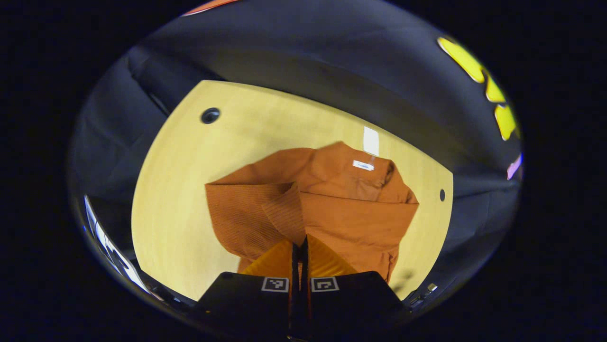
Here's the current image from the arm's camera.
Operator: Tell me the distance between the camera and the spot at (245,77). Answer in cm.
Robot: 29.4 centimetres
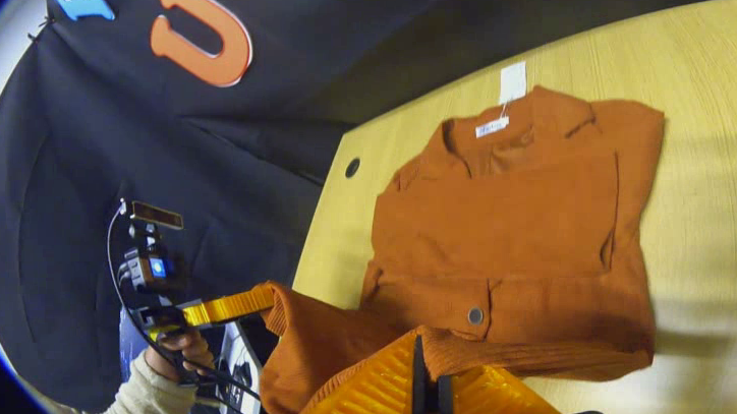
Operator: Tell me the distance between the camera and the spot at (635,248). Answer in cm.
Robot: 20.7 centimetres
